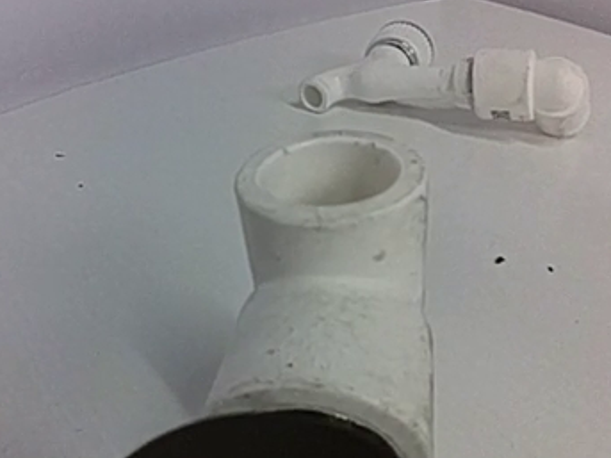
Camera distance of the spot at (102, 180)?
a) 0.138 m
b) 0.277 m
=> b
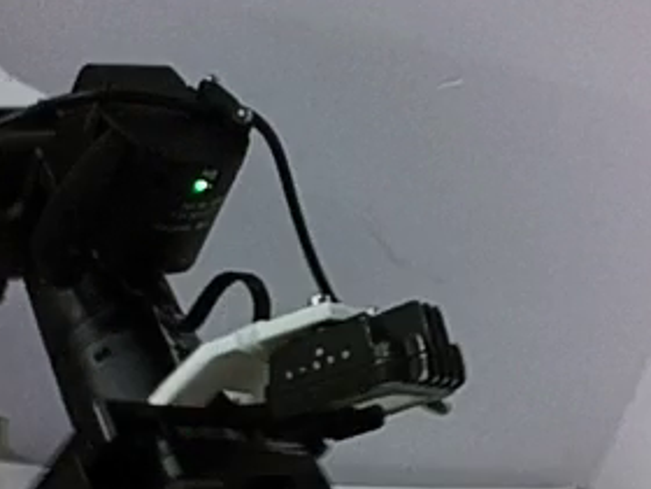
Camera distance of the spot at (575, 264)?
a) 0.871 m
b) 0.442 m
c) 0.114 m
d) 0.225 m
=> a
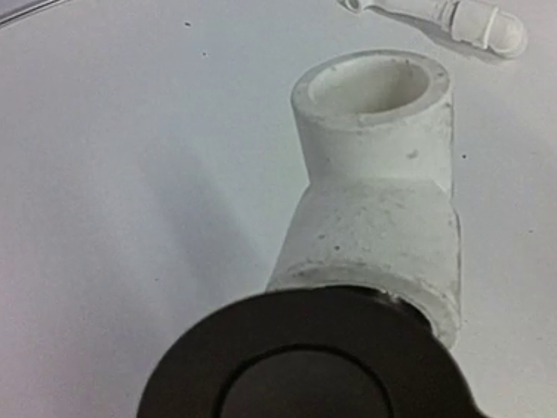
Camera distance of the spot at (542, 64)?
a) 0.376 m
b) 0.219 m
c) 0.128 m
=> a
